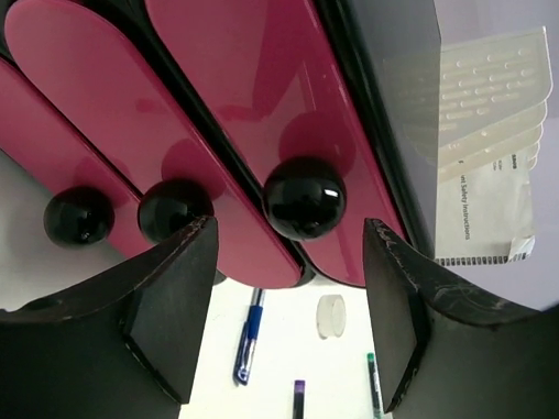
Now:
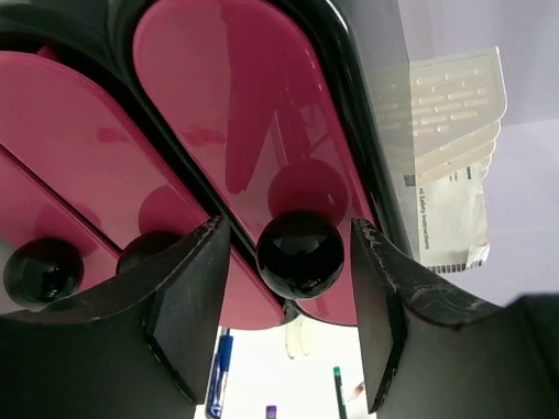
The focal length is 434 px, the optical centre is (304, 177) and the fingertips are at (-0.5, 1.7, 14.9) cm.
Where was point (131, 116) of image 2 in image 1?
[149, 62]
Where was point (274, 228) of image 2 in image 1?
[280, 171]
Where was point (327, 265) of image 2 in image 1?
[329, 210]
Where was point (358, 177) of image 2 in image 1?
[362, 131]
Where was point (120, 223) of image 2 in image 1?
[145, 172]
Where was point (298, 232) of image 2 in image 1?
[302, 174]
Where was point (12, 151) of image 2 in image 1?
[49, 97]
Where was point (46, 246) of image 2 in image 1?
[82, 194]
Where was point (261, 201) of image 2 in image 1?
[270, 147]
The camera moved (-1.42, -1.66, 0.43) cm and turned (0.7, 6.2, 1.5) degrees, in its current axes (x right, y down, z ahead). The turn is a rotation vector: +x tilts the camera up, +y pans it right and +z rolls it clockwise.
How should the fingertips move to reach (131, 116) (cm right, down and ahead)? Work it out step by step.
Match in image 1: (149, 62)
Lens distortion: small
Corrected for the turn = (149, 62) rotated by (-0.7, -6.2, -1.5) degrees = (91, 67)
Disparity in y = 67 - 116 = -49 px
Pixels from centre = 67 - 177 = -110 px
Depth = (focal length * move down - pixels from centre * move ahead) / disparity = (434 * (-1.66) - (-110) * 0.43) / (-49) = (-720.44 - (-47.3)) / (-49) = -673.14 / (-49) = 13.7 cm
Right of the camera = (x - centre x) * depth / focal length = (131 - 304) * 13.7 / 434 = -5.5 cm
Down from the camera = (y - centre y) * depth / focal length = (116 - 177) * 13.7 / 434 = -1.9 cm
Offset = (right, down, depth) - fingertips = (-5.5, -1.9, 13.7) - (-0.5, 1.7, 14.9) = (-5.0, -3.6, -1.2) cm
Would closing now pinch that exact spot? no
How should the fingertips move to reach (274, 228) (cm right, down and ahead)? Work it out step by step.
Match in image 1: (280, 171)
Lens distortion: small
Corrected for the turn = (280, 171) rotated by (-0.7, -6.2, -1.5) degrees = (232, 178)
Disparity in y = 178 - 228 = -50 px
Pixels from centre = 178 - 177 = 1 px
Depth = (focal length * move down - pixels from centre * move ahead) / disparity = (434 * (-1.66) - 1 * 0.43) / (-50) = (-720.44 - 0.43) / (-50) = -720.87 / (-50) = 14.4 cm
Right of the camera = (x - centre x) * depth / focal length = (274 - 304) * 14.4 / 434 = -1.0 cm
Down from the camera = (y - centre y) * depth / focal length = (228 - 177) * 14.4 / 434 = 1.7 cm
Offset = (right, down, depth) - fingertips = (-1.0, 1.7, 14.4) - (-0.5, 1.7, 14.9) = (-0.5, 0.0, -0.5) cm
Would closing now pinch that exact spot? yes
